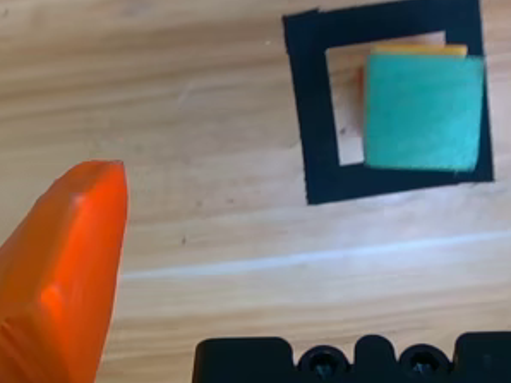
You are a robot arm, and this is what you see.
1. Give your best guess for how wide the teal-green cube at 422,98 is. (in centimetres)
4.7 cm
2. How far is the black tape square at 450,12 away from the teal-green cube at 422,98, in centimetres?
9.2 cm
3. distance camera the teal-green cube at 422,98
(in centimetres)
27.7 cm
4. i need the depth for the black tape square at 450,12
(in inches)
13.8 in
